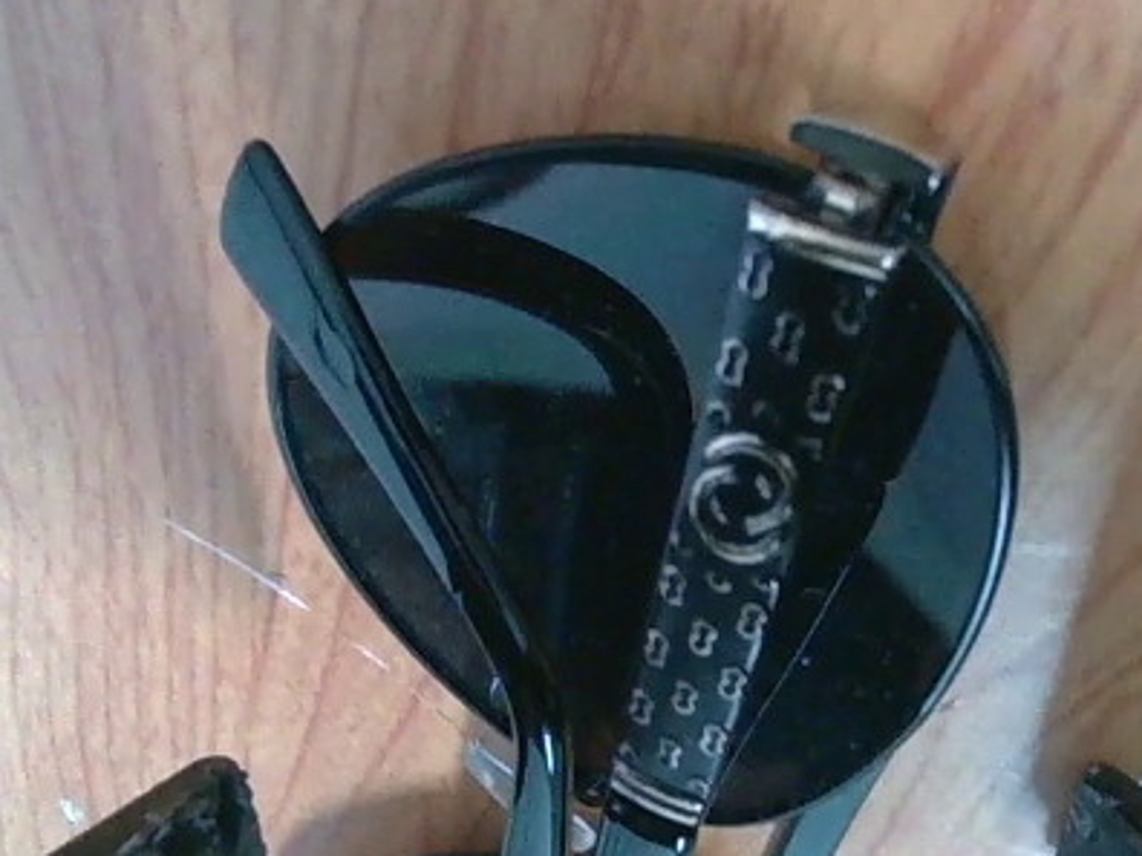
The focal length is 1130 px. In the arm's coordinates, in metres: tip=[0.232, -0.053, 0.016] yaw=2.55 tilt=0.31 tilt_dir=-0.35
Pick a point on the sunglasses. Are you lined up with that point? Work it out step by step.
Sunglasses: at (644, 517)
Spot straight below the gripper: (659, 805)
Gap right in the picture ~ -0.001 m
Gap up in the picture ~ 0.029 m
Picture right, in the arm's axes = (cos(yaw), sin(yaw)) = (cos(2.55), sin(2.55)) = (-0.830, 0.558)
Picture up, in the arm's axes = (-sin(yaw), cos(yaw)) = (-0.558, -0.830)
Move = gap right * picture right + gap up * picture up = -0.001 * (-0.830, 0.558) + 0.029 * (-0.558, -0.830) = (-0.015, -0.025) m
New position = tip + move = (0.232, -0.053) + (-0.015, -0.025) = (0.217, -0.078) m
Length of the move = sqrt((-0.015)**2 + (-0.025)**2) = 0.029 m
Lined up (within 0.02 m)? 0.029 >= 0.02, so no
